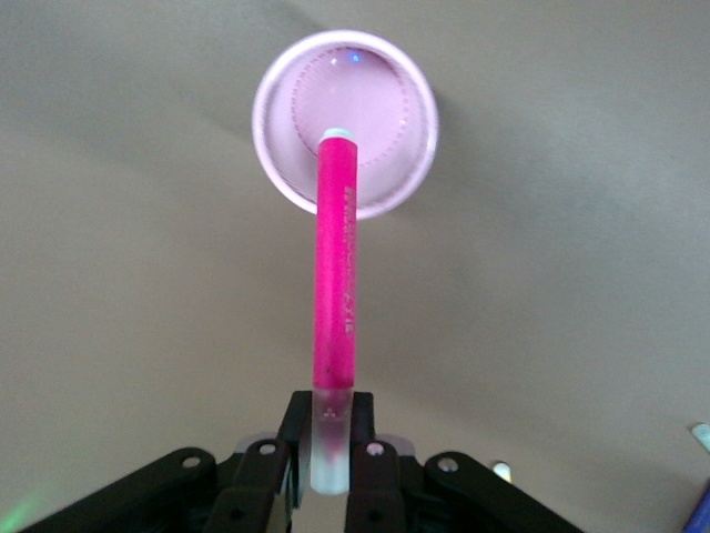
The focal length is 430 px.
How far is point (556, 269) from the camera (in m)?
0.35
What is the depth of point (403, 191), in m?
0.22
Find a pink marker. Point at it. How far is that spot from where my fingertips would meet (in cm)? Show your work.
Where the fingertips would meet: at (331, 433), depth ≈ 16.4 cm
Pink marker: at (336, 215), depth ≈ 14.6 cm
Forward = object depth - fingertip depth = 14.6 - 16.4 = -1.8 cm
Right of the fingertips ≈ 0.3 cm
Down from the fingertips ≈ -8.1 cm
Distance = √(forward² + right² + down²) = √((-1.8)² + 0.3² + (-8.1)²) = 8.3 cm
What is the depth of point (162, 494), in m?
0.10
